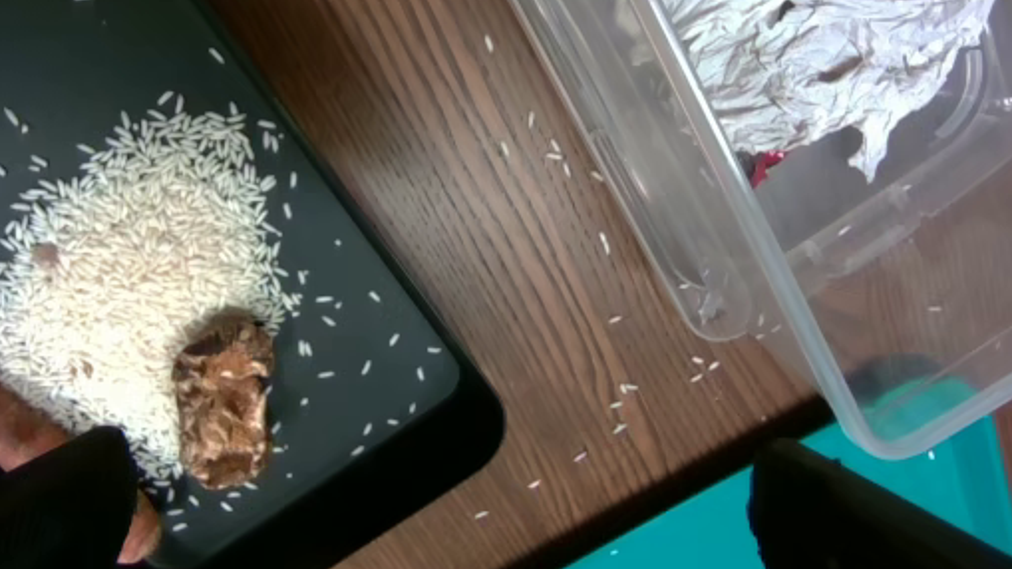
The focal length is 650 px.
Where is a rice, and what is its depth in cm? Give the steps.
Pixel: (146, 253)
Endpoints: (48, 413), (244, 135)
Apparent span = √((244 − 48)² + (413 − 135)²) = 340 px
Real span ≈ 13.7 cm
Depth = focal length × real span ÷ apparent span = 650 × 13.7 ÷ 340 = 26.2 cm
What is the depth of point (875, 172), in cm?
28.7
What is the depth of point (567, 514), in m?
0.324
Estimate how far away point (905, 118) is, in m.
0.281
